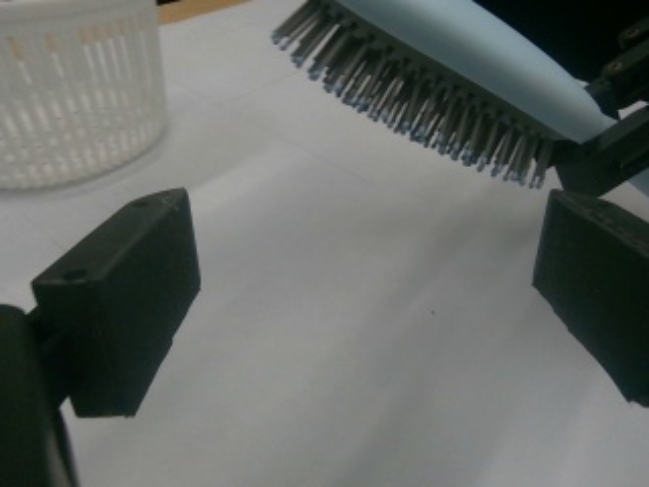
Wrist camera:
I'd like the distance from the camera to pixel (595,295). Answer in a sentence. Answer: I'd say 8.4 cm.
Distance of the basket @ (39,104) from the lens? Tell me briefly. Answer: Somewhere near 21.5 cm.
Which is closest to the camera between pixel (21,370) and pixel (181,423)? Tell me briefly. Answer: Going with pixel (21,370).
